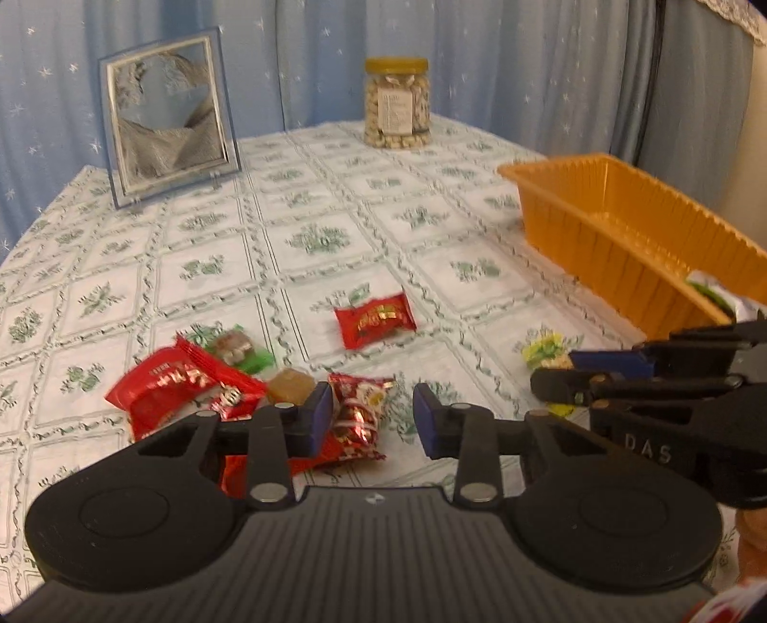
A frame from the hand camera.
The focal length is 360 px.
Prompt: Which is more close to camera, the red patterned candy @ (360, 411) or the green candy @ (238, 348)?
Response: The red patterned candy

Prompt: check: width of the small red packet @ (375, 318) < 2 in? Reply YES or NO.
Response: YES

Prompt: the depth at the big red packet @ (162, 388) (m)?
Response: 0.154 m

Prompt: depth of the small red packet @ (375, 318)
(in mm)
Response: 210 mm

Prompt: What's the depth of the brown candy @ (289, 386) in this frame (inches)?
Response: 6.8 in

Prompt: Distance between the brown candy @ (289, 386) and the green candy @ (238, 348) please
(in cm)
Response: 4.2 cm

